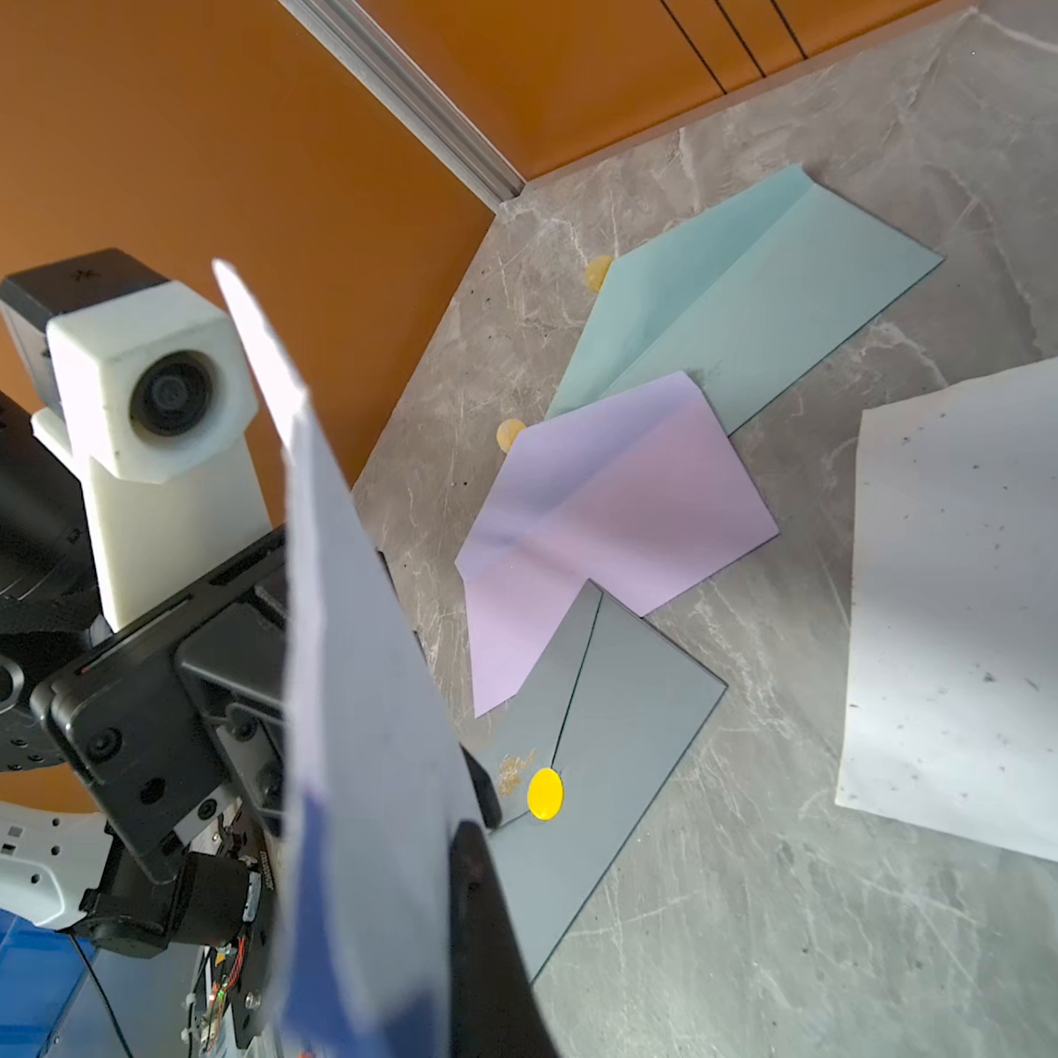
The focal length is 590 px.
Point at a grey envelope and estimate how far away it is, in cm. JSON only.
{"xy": [619, 722], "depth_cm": 31.7}
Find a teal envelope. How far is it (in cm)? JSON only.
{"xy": [750, 283], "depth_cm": 37.7}
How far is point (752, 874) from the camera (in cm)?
24.1
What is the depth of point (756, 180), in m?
0.419
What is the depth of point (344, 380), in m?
0.773
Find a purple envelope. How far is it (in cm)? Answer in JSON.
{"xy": [610, 511], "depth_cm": 38.7}
